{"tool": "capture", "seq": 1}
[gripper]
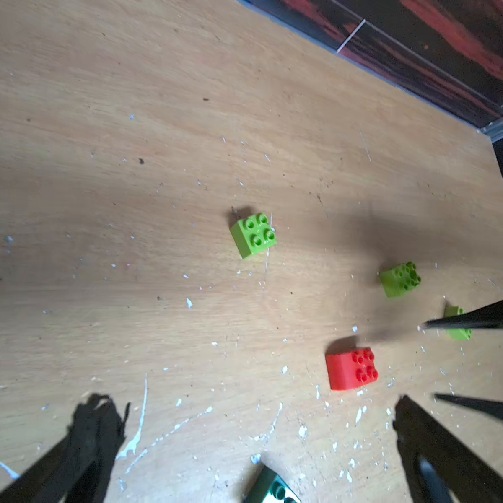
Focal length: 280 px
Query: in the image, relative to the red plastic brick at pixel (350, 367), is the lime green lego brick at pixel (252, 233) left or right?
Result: Left.
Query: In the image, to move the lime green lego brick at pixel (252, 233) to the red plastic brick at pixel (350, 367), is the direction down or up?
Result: Down.
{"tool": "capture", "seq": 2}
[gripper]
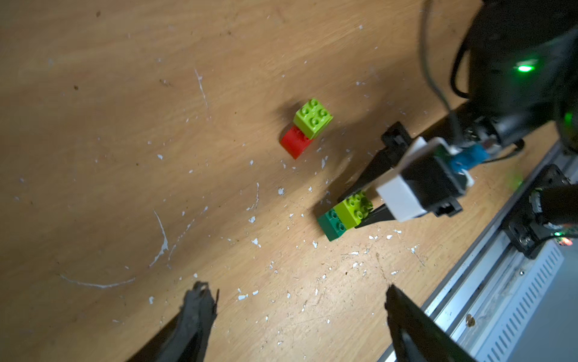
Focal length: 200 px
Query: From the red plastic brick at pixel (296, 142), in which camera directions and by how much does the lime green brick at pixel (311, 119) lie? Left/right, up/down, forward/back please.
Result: 0.018 m right, 0.018 m up, 0.036 m back.
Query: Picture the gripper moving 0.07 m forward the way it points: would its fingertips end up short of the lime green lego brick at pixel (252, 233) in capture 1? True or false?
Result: True.
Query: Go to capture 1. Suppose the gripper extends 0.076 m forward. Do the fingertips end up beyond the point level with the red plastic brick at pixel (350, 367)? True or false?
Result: False.
